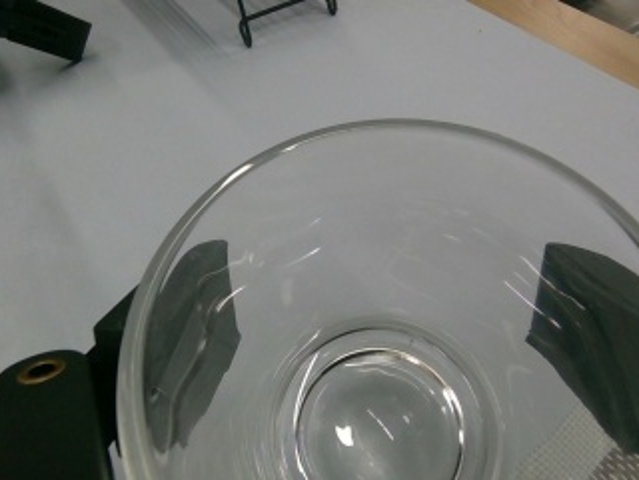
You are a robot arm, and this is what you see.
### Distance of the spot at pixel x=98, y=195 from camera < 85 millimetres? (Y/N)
N

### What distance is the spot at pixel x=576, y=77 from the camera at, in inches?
roughly 9.1 inches

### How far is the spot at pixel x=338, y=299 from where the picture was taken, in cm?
roughly 14.7 centimetres

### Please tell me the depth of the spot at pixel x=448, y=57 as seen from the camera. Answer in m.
roughly 0.247 metres

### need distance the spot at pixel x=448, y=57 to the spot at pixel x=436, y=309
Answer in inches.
roughly 6.7 inches

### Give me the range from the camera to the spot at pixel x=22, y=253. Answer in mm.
roughly 187 millimetres

